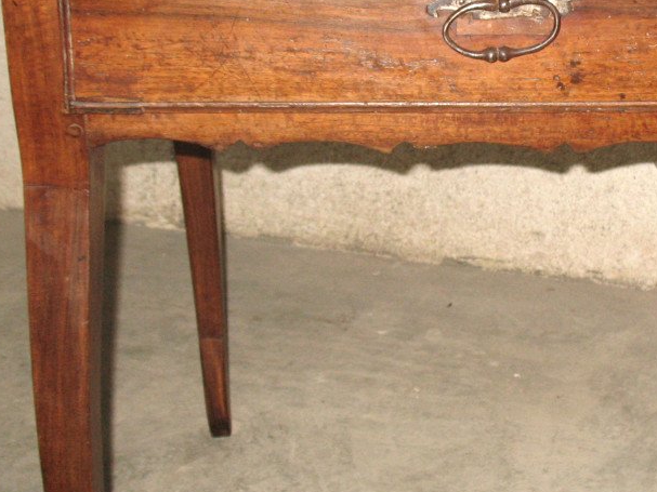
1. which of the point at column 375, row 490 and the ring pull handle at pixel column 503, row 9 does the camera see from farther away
I think the point at column 375, row 490.
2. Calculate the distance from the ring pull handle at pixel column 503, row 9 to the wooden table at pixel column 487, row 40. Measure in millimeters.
Just about 29 millimeters.
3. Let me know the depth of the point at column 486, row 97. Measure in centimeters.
That's 143.1 centimeters.
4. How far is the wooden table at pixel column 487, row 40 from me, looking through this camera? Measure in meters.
About 1.415 meters from the camera.
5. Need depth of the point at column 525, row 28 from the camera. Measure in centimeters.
It's 141.4 centimeters away.
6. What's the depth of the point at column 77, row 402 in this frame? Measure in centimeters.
Looks like 148.0 centimeters.
